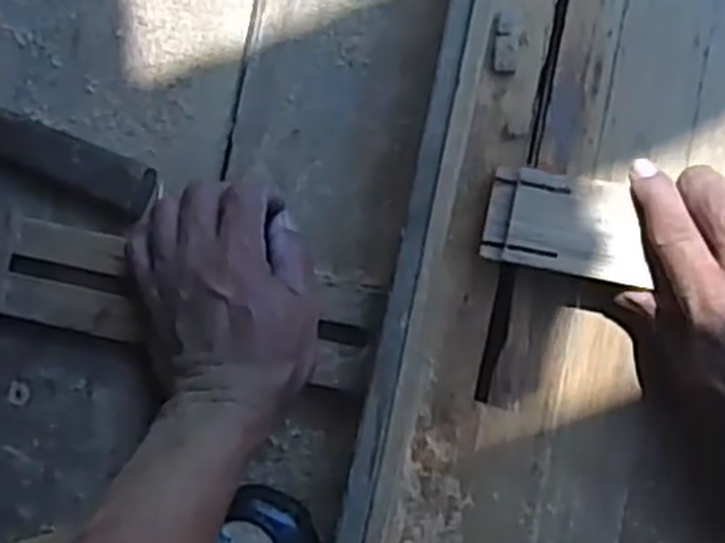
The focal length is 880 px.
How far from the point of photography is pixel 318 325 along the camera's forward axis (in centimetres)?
48.7

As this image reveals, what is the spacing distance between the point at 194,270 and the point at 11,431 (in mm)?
177

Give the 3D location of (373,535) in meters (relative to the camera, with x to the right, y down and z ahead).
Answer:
(0.006, 0.131, 0.449)

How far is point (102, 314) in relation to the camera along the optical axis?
508mm

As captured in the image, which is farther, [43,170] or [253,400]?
[43,170]

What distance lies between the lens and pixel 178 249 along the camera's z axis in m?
0.466

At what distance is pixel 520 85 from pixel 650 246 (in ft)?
0.398

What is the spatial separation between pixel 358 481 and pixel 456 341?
0.101m

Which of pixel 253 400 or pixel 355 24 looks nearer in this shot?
pixel 253 400

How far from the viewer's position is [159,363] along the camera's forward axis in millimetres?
476

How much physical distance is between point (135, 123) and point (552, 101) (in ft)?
0.813

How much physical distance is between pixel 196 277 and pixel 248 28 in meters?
0.166

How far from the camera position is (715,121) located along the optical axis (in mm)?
484

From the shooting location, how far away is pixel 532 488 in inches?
19.26

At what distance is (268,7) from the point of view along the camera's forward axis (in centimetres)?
52.1

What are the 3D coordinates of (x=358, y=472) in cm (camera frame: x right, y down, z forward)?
(-0.1, 9.9, 44.8)

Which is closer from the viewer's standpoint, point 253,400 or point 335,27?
point 253,400

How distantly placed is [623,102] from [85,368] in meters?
0.349

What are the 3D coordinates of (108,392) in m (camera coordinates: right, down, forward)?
(-0.149, 0.070, 0.525)

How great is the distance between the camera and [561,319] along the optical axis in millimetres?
493

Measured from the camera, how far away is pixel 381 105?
51.0 cm
